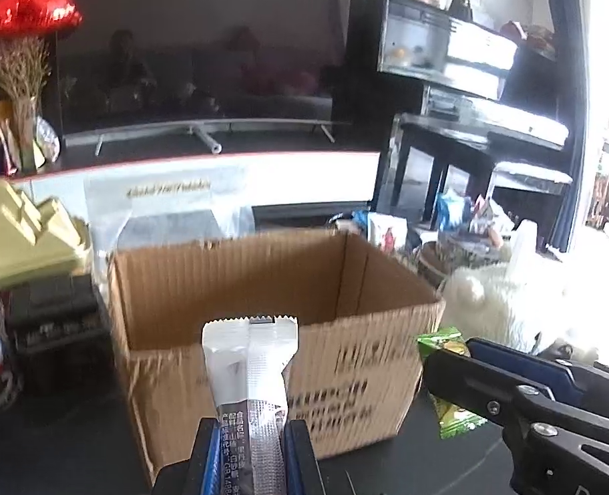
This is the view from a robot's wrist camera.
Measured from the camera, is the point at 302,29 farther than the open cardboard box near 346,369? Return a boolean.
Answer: true
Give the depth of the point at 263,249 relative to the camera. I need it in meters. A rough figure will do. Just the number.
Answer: 0.38
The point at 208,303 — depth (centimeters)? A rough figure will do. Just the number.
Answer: 38
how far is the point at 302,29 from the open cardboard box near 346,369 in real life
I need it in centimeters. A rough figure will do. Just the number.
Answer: 166
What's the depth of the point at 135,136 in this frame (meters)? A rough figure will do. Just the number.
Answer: 1.52
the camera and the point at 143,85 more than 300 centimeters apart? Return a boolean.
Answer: false
